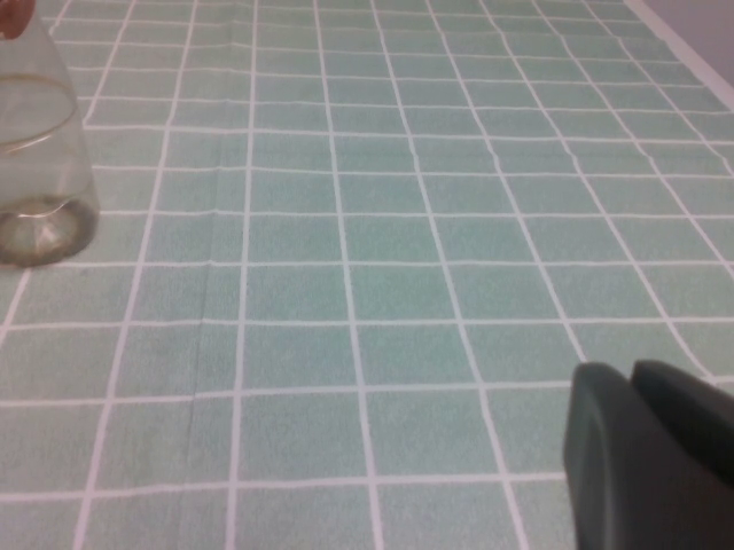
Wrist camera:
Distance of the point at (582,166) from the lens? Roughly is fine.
42 cm

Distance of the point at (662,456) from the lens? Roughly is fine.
8 cm

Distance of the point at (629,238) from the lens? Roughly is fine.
37 cm

